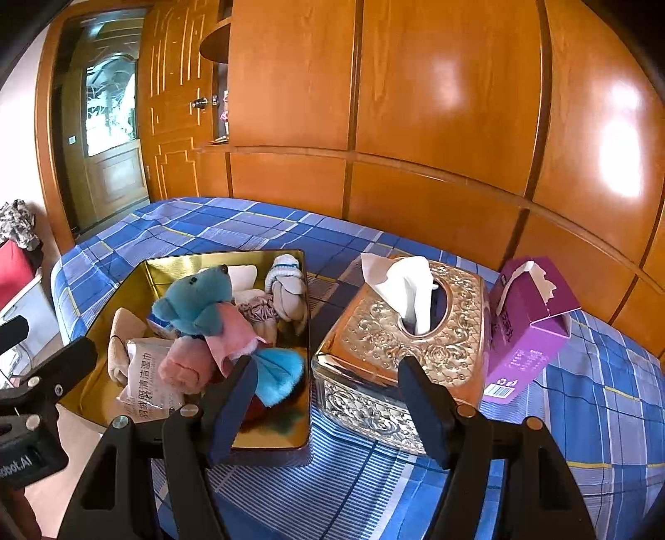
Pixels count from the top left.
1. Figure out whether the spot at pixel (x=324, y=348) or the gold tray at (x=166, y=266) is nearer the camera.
the spot at pixel (x=324, y=348)
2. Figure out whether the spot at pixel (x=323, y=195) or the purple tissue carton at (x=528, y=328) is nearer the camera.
the purple tissue carton at (x=528, y=328)
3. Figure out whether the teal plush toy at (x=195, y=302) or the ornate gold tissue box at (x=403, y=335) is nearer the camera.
the ornate gold tissue box
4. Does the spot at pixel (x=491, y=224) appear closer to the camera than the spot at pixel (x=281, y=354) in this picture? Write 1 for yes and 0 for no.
0
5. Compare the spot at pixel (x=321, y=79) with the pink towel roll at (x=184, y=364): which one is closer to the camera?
the pink towel roll at (x=184, y=364)
